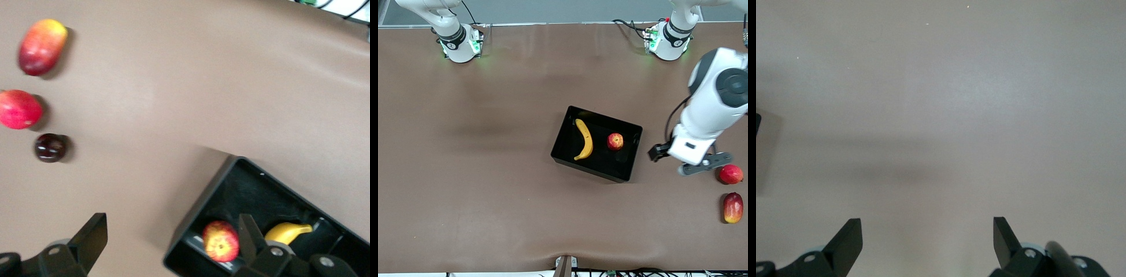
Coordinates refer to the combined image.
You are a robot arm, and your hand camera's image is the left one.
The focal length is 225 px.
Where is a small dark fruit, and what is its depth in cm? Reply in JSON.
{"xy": [49, 147], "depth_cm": 44.0}
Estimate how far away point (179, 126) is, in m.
0.475
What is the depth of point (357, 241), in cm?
40.9
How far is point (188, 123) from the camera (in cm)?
47.3
